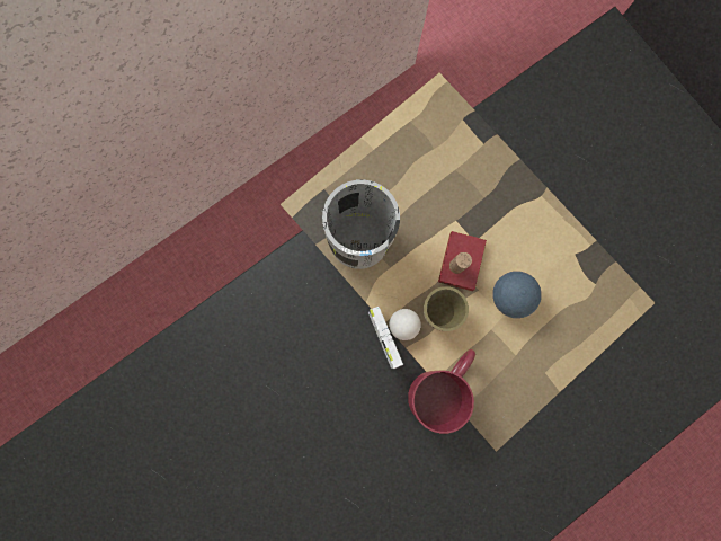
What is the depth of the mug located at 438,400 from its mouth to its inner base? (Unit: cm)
6 cm
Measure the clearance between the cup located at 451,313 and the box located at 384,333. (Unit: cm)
5 cm
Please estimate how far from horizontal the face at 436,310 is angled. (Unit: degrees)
0°
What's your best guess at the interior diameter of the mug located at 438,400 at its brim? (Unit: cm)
7 cm
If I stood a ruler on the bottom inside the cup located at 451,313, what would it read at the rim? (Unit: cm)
5 cm
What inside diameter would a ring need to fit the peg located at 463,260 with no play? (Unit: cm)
2 cm
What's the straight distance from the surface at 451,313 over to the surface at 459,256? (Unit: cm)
9 cm
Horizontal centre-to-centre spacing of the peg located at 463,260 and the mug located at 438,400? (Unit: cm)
17 cm
